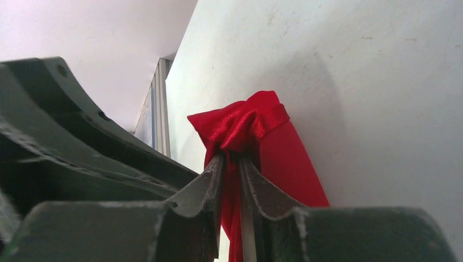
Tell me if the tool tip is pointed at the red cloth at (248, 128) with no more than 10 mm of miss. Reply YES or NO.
NO
